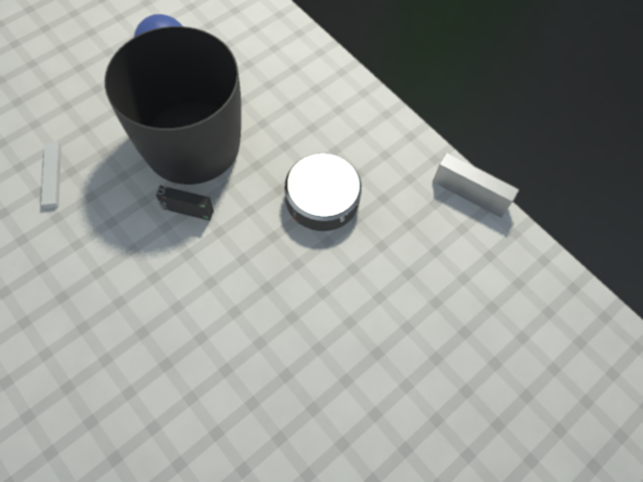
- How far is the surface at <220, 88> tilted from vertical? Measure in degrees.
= 6
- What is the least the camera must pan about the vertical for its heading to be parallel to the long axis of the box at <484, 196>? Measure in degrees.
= 63
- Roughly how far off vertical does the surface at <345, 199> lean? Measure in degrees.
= 90
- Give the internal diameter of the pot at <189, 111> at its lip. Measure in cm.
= 12.9
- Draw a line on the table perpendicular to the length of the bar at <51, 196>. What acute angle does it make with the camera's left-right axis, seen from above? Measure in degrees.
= 13
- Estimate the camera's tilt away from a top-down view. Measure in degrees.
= 25
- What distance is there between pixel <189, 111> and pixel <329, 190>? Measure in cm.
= 21.0
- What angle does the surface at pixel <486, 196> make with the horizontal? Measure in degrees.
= 90
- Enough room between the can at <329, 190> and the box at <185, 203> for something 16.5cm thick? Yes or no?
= no
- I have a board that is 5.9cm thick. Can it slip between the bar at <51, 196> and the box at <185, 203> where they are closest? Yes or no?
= yes
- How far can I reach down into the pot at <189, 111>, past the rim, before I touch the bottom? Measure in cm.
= 11.3
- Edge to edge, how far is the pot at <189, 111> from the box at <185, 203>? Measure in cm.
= 1.8
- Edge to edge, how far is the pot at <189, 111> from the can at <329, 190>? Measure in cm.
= 6.7
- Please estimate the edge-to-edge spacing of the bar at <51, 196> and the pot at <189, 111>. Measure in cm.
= 9.2
